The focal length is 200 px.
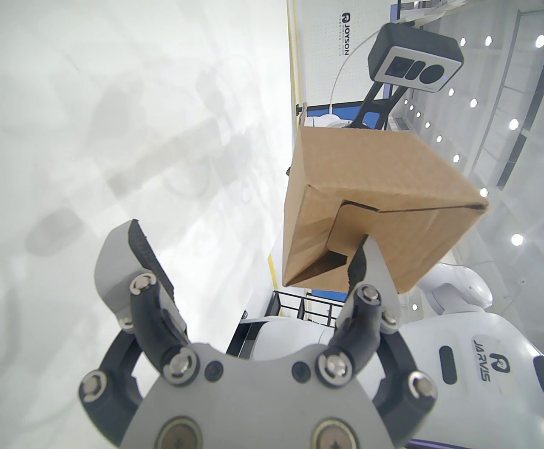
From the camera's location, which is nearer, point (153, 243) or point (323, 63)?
point (153, 243)

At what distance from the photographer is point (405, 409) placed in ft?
0.183

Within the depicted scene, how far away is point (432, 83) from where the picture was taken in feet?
0.525

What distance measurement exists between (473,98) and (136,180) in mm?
6176

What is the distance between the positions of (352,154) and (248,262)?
380 millimetres

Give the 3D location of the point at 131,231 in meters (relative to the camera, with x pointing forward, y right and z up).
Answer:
(0.093, -0.059, -0.002)

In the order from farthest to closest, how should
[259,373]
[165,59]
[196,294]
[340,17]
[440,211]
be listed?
[340,17] → [196,294] → [165,59] → [440,211] → [259,373]

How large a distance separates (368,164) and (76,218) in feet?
0.619

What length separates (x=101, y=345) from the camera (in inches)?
6.34

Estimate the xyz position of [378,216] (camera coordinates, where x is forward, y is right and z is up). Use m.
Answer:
(0.097, 0.057, 0.006)

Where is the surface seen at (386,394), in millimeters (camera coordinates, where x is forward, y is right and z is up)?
(65, 43, -56)

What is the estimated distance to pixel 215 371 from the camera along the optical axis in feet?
0.189

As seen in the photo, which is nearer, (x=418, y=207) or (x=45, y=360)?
(x=418, y=207)

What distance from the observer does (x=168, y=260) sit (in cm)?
22.7

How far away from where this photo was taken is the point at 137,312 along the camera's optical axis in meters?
0.067

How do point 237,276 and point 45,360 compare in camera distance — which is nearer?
point 45,360

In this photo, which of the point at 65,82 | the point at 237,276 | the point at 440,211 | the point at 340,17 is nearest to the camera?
the point at 440,211

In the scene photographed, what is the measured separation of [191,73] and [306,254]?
0.239 m

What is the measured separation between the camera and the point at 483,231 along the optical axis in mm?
3601

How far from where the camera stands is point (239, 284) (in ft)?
1.398

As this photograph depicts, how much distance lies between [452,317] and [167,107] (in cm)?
62.6

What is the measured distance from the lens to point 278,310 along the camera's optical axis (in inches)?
106.15

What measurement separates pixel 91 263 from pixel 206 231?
0.501 ft
